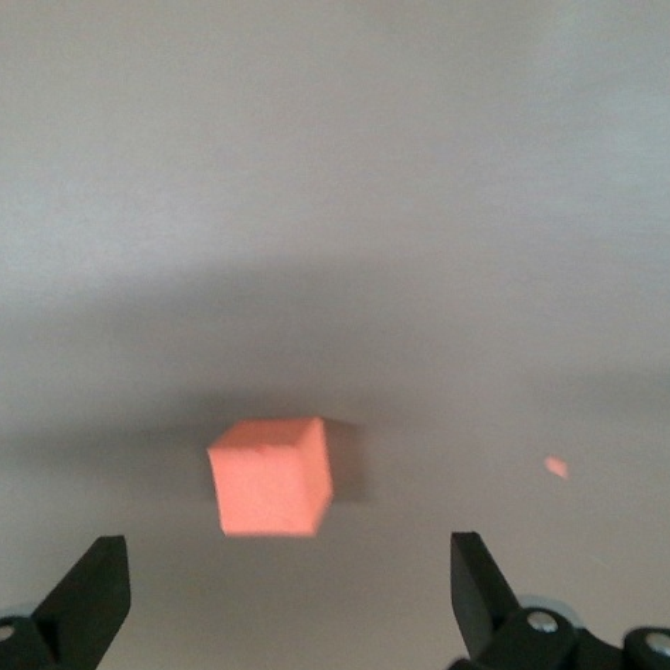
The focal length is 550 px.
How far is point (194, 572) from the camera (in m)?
0.438
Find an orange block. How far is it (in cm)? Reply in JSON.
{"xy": [271, 463], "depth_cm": 33.4}
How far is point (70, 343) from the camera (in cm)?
41.3
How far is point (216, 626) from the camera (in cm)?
44.6
